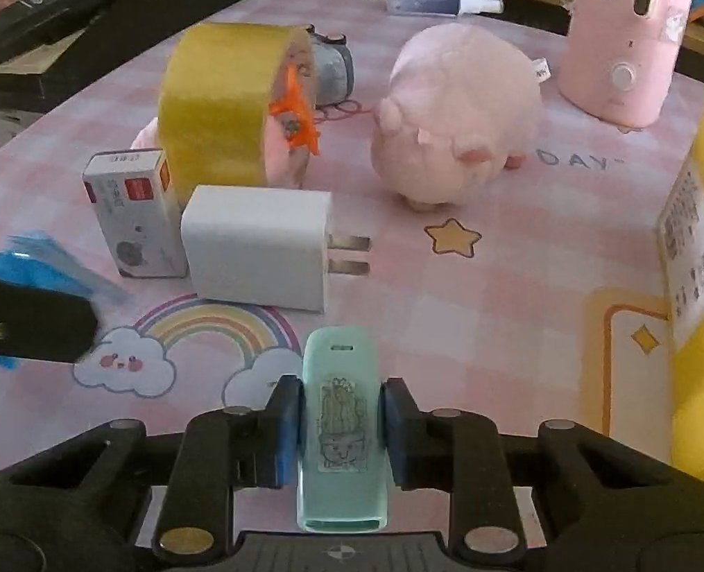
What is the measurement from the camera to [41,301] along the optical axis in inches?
4.58

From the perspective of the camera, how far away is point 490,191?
26.4 cm

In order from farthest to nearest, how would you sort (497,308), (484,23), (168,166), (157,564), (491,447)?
(484,23) > (497,308) > (168,166) > (491,447) > (157,564)

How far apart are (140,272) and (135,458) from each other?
0.483 feet

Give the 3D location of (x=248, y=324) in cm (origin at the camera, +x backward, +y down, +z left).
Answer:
(-19.9, 1.5, 4.0)

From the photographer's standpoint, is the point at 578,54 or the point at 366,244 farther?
the point at 578,54

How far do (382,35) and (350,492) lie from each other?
1.346 feet

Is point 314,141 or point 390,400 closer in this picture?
point 390,400

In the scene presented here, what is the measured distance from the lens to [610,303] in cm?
21.1

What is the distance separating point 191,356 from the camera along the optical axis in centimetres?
18.7

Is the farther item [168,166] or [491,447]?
[168,166]

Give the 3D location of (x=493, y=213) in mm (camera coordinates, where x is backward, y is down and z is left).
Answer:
(-251, -36, -71)

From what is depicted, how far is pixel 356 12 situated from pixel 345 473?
1.561 ft

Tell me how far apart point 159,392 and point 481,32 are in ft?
0.727

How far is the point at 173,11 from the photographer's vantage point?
0.420 meters

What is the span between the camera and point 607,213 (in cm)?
25.6

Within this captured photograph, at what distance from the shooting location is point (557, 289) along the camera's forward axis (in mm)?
216

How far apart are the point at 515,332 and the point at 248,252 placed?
0.354 feet

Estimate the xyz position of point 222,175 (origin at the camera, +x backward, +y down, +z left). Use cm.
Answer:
(-18.3, -4.0, 4.8)

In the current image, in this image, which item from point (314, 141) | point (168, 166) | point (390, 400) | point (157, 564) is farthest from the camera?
point (314, 141)

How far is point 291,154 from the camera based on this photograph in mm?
218

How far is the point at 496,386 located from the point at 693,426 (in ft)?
0.254

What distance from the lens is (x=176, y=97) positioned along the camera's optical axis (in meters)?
0.172
